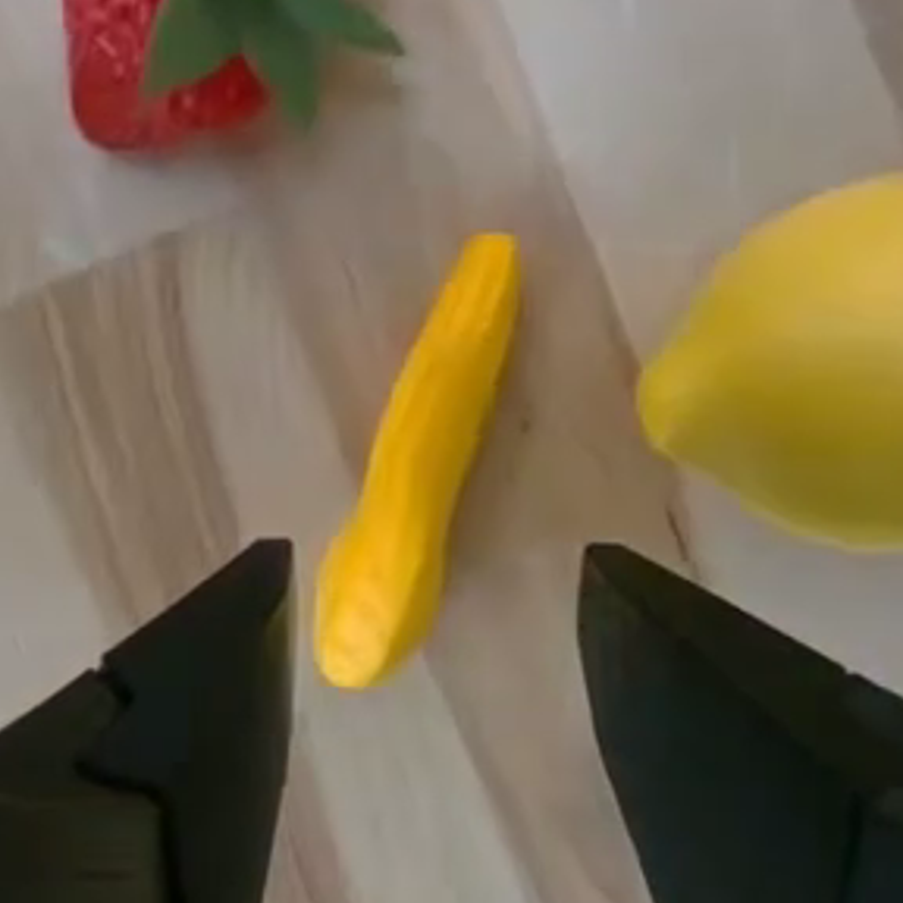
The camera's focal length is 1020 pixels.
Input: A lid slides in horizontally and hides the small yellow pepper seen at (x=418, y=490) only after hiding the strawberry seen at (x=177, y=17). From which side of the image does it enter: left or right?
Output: left
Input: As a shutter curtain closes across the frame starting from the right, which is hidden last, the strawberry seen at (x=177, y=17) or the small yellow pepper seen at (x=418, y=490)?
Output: the strawberry
